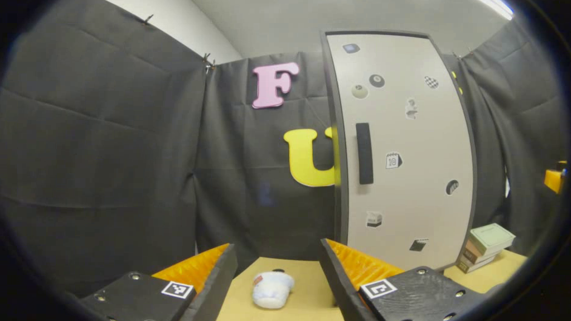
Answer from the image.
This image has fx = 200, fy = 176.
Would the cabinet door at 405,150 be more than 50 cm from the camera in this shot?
No.
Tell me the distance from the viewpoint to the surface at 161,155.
Roughly 87.3 cm.
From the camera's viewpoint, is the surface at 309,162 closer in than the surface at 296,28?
Yes.
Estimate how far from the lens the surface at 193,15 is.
I'd estimate 165.8 cm.
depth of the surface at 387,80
Roughly 40.7 cm from the viewpoint.
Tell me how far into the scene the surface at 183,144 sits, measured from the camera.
103.6 cm or so.
